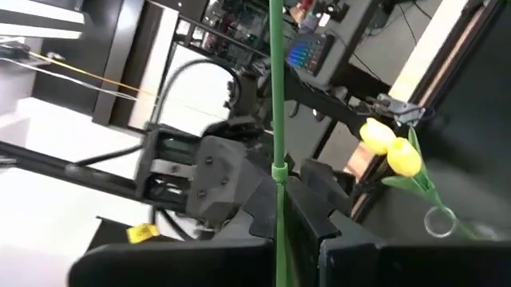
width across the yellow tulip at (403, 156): 41 mm
